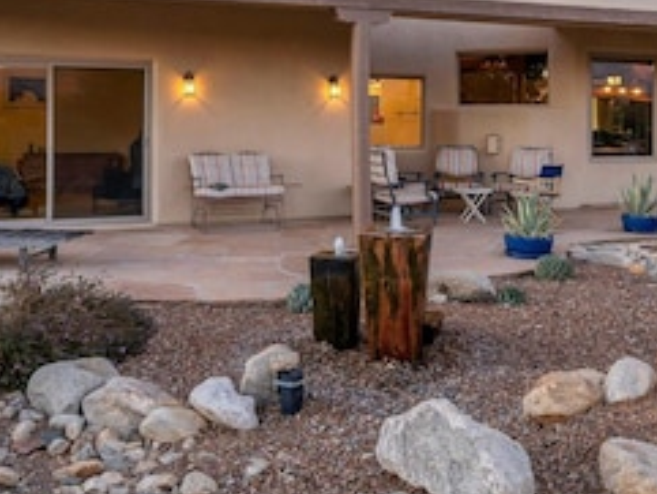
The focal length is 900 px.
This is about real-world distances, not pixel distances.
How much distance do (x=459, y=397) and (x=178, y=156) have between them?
6.81 m

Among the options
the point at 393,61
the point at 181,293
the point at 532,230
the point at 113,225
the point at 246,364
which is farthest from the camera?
the point at 393,61

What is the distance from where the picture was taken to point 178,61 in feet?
34.8

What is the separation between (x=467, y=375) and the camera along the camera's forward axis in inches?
201

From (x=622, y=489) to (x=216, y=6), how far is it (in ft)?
27.9

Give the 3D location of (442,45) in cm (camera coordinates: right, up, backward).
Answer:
(171, 303, -1314)

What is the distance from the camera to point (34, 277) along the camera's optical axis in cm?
646

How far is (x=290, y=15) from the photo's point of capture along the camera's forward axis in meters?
11.1

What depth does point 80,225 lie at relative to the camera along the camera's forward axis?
34.3ft

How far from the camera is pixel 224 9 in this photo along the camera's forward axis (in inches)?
424

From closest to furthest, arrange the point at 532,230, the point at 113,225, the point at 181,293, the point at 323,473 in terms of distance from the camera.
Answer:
the point at 323,473 → the point at 181,293 → the point at 532,230 → the point at 113,225

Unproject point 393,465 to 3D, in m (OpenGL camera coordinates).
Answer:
(0.26, -0.85, -3.77)

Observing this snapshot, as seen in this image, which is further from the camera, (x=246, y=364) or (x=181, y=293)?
(x=181, y=293)

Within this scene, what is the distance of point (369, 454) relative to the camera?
13.2 ft

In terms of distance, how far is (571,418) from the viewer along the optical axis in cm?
424

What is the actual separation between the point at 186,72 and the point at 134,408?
661 centimetres

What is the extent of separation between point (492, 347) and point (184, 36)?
21.2 ft

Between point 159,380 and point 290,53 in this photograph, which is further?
point 290,53

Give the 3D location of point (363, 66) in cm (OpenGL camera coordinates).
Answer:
(36, 184, -899)

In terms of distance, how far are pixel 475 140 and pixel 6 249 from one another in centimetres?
761

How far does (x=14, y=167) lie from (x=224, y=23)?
9.77 ft

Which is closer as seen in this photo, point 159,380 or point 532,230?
point 159,380

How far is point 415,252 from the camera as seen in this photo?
506 cm
